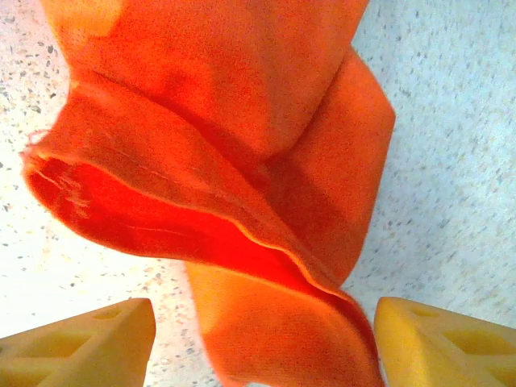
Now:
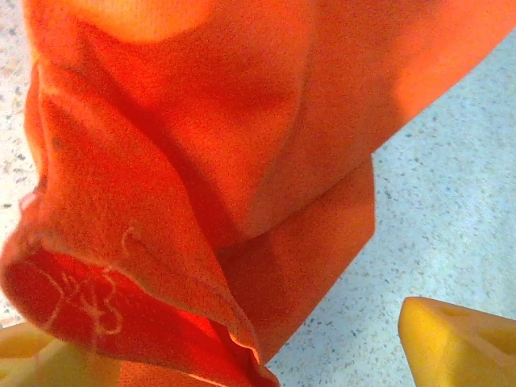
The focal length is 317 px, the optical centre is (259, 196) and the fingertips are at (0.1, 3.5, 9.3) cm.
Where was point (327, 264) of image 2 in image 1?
[366, 155]
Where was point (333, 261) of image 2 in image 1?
[372, 152]
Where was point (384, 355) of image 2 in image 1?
[488, 238]
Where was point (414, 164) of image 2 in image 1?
[418, 58]
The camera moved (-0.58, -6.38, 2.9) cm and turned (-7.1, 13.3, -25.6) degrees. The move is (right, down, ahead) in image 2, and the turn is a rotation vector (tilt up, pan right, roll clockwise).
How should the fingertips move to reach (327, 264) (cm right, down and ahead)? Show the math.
In image 1: (366, 155)
Lens distortion: small
Without the rotation = (366, 155) rotated by (7.1, -13.3, 25.6) degrees = (307, 152)
Disparity in y = 152 - 264 = -112 px
Pixels from centre = 152 - 196 = -44 px
Depth = (focal length * move down - pixels from centre * move ahead) / disparity = (317 * (-6.38) - (-44) * 2.9) / (-112) = (-2022.46 - (-127.6)) / (-112) = -1894.86 / (-112) = 16.9 cm
Right of the camera = (x - centre x) * depth / focal length = (327 - 259) * 16.9 / 317 = 3.6 cm
Down from the camera = (y - centre y) * depth / focal length = (264 - 196) * 16.9 / 317 = 3.6 cm
From the fingertips = (right, down, depth) - fingertips = (3.6, 3.6, 16.9) - (0.1, 3.5, 9.3) = (3.5, 0.1, 7.6) cm
Between the fingers? no
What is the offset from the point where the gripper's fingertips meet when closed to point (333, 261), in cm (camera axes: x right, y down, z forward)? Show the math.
In image 1: (372, 152)
Lens distortion: small
Without the rotation = (372, 152) rotated by (7.1, -13.3, 25.6) degrees = (313, 152)
Disparity in y = 152 - 261 = -109 px
Pixels from centre = 152 - 196 = -44 px
Depth = (focal length * move down - pixels from centre * move ahead) / disparity = (317 * (-6.38) - (-44) * 2.9) / (-109) = (-2022.46 - (-127.6)) / (-109) = -1894.86 / (-109) = 17.4 cm
Right of the camera = (x - centre x) * depth / focal length = (333 - 259) * 17.4 / 317 = 4.1 cm
Down from the camera = (y - centre y) * depth / focal length = (261 - 196) * 17.4 / 317 = 3.6 cm
From the fingertips = (right, down, depth) - fingertips = (4.1, 3.6, 17.4) - (0.1, 3.5, 9.3) = (4.0, 0.1, 8.1) cm
Between the fingers? no
